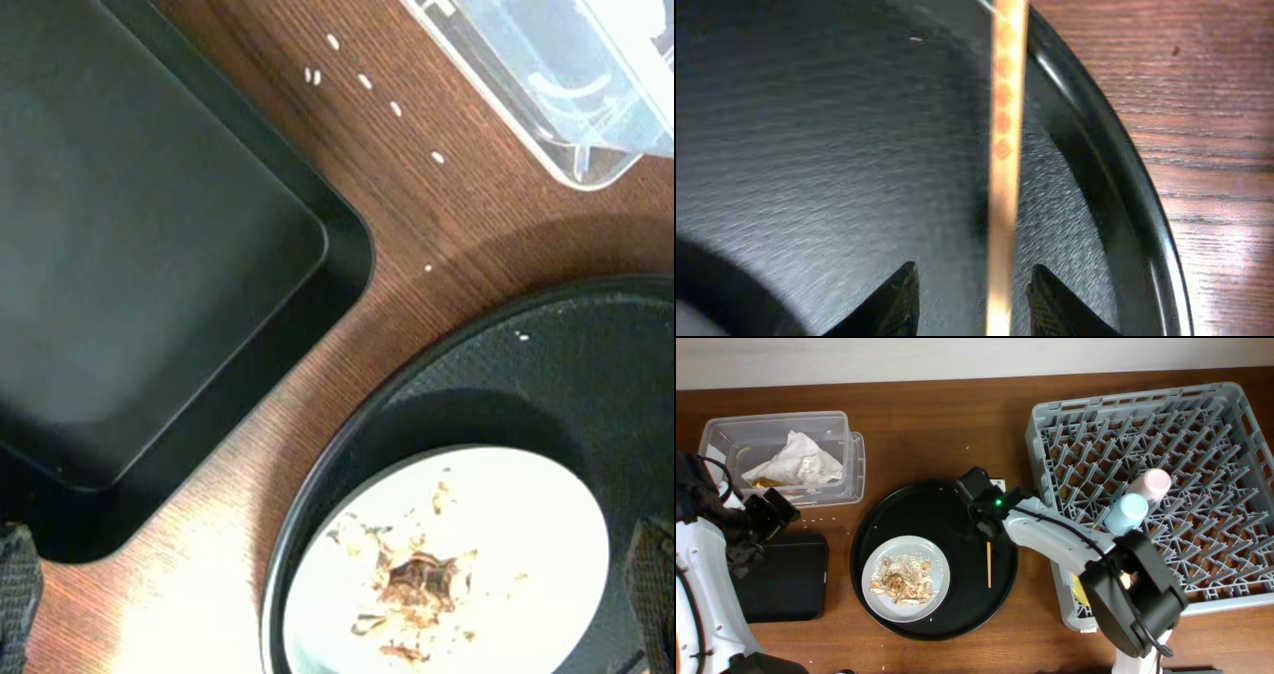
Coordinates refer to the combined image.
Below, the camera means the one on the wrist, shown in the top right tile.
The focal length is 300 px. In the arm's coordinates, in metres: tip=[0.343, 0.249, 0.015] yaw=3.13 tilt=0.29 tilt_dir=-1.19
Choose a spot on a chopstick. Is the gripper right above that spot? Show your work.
Chopstick: at (1004, 141)
Going straight down, the gripper lands at: (978, 248)
Error right in the image ≈ 0.009 m
Error up in the image ≈ 0.043 m
Image right, in the arm's axes = (cos(yaw), sin(yaw)) = (cos(3.13), sin(3.13)) = (-1.000, 0.012)
Image up, in the arm's axes = (-sin(yaw), cos(yaw)) = (-0.012, -1.000)
Move = error right × image right + error up × image up = 0.009 × (-1.000, 0.012) + 0.043 × (-0.012, -1.000) = (-0.010, -0.043) m
New position = tip + move = (0.343, 0.249) + (-0.010, -0.043) = (0.333, 0.206) m
Length of the move = √((-0.010)² + (-0.043)²) = 0.044 m
Lined up (within 0.02 m)? 0.044 ≥ 0.02, so no
